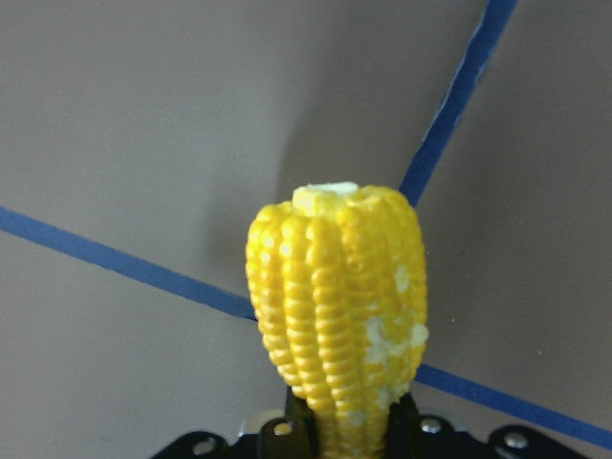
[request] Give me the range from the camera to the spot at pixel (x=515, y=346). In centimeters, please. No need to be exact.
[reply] 21 centimeters
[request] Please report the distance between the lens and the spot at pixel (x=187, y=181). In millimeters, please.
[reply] 184 millimeters
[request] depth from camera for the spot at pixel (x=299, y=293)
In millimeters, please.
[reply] 113 millimeters
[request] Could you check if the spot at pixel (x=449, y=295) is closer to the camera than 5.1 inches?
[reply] no
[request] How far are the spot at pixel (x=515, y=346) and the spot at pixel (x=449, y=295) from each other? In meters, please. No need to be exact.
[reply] 0.04 meters
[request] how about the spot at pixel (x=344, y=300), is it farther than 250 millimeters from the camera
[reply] no
